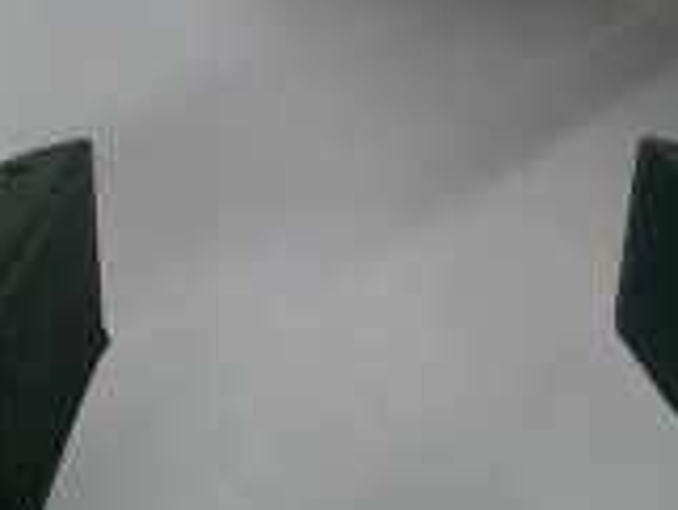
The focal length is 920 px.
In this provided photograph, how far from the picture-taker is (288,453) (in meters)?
0.17

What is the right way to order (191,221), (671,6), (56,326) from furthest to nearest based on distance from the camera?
(671,6) > (191,221) > (56,326)

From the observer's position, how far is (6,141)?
0.16 metres

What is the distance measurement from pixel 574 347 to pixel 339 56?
0.273 ft

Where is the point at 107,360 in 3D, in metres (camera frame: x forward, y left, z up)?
(0.156, 0.040, -0.018)

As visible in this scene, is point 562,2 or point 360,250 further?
point 562,2

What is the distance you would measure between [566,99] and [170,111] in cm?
10.9

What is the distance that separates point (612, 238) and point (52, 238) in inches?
6.71

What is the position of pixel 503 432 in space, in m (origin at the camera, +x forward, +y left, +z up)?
(0.191, -0.033, -0.036)

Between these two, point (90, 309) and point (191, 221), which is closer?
point (90, 309)

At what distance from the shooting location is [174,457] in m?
0.16

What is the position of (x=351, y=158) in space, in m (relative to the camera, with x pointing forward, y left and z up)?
(0.197, -0.002, 0.021)

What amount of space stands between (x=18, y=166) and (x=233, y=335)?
8.0 cm

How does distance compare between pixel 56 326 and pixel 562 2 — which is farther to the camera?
pixel 562 2

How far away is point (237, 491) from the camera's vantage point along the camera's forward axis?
15.9 centimetres

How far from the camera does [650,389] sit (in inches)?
8.48

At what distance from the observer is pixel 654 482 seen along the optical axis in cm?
20.6

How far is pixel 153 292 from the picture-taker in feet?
0.54

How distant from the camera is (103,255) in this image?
162 millimetres

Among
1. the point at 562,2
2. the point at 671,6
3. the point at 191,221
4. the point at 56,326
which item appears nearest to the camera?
the point at 56,326

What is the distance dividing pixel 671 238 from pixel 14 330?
6.8 centimetres

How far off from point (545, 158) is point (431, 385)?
7.1 cm

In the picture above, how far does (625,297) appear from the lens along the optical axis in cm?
11.7
